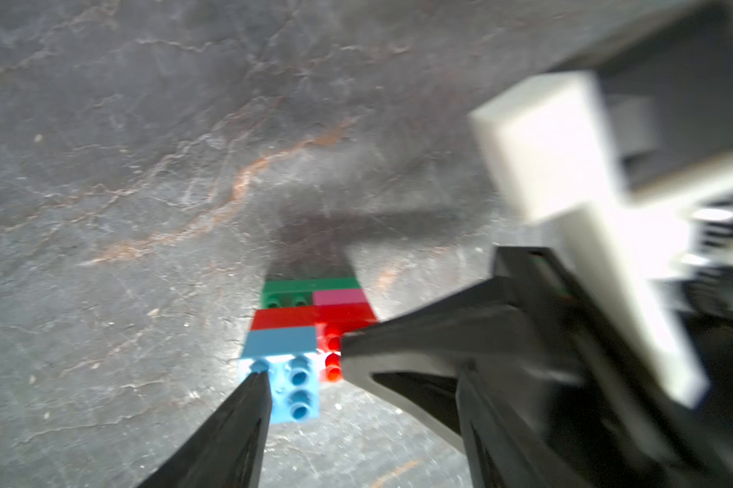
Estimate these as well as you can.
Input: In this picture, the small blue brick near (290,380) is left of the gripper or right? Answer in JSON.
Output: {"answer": "left"}
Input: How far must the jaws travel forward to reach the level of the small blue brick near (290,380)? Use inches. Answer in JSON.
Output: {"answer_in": 0.5}
